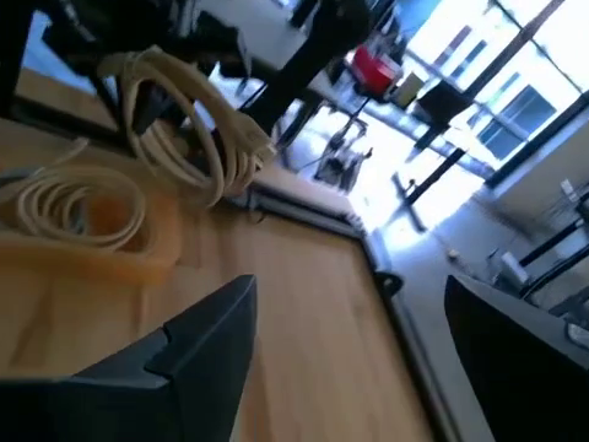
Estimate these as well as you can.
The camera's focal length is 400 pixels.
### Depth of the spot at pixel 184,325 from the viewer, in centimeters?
7.6 cm or so.

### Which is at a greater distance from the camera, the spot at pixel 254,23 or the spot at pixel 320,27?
I think the spot at pixel 254,23.

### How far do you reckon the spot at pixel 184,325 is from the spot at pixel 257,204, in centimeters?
I get 74.6 cm.

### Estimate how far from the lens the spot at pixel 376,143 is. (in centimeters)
Roughly 409.2 cm from the viewpoint.

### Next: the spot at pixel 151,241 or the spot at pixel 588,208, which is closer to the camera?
The spot at pixel 151,241 is nearer.

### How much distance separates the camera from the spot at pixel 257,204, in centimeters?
Roughly 81.8 cm from the viewpoint.

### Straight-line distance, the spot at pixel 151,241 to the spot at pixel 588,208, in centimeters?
Somewhere around 354.5 cm.

